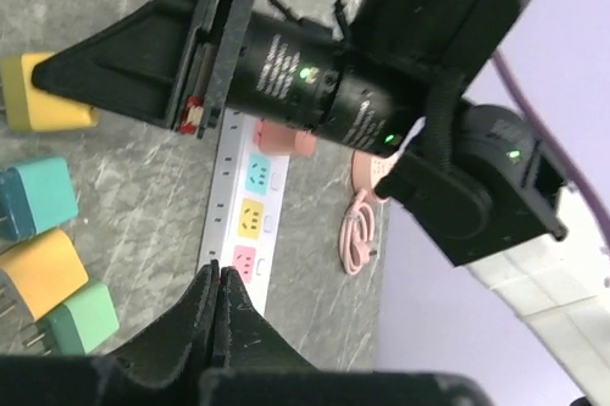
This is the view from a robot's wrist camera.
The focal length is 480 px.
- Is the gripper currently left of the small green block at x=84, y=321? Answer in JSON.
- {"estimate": false}
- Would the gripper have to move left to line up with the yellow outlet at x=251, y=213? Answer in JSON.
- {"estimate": false}
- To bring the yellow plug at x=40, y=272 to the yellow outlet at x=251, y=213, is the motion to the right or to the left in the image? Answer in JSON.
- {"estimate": "right"}
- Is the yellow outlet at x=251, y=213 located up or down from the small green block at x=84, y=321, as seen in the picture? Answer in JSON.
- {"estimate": "up"}
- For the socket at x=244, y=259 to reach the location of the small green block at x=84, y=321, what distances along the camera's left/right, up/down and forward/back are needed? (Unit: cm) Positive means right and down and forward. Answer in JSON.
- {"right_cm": -10.4, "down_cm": 3.0, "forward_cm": -12.6}
